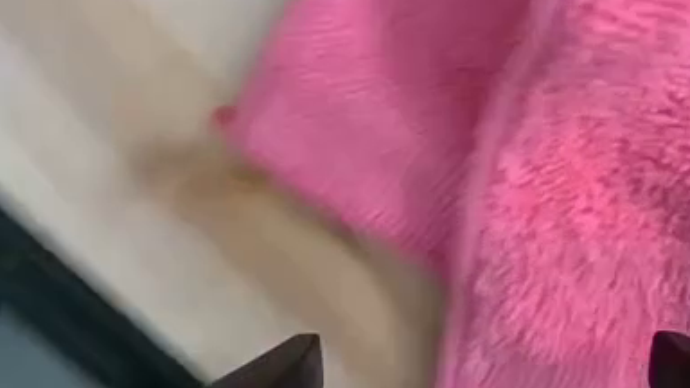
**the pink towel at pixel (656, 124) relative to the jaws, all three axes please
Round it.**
3 cm to the right, 4 cm up, 2 cm forward.

